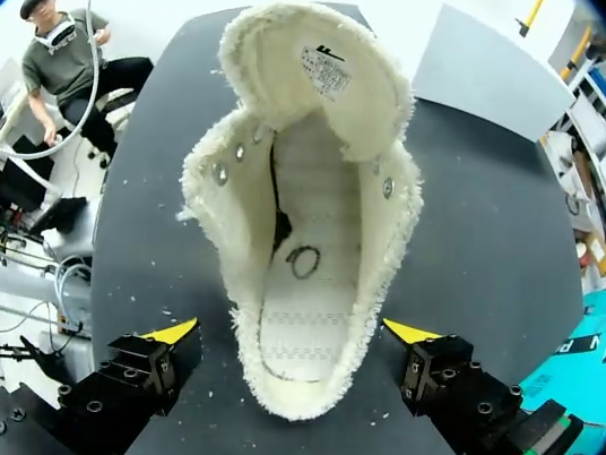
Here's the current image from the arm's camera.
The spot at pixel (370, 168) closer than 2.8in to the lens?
nope
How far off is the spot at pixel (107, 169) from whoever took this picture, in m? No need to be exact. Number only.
1.05
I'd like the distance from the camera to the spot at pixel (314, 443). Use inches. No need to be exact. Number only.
5
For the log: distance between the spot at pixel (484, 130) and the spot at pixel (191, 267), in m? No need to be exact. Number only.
0.38
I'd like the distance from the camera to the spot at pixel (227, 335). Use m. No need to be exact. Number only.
0.16
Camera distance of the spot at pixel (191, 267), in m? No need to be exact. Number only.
0.17
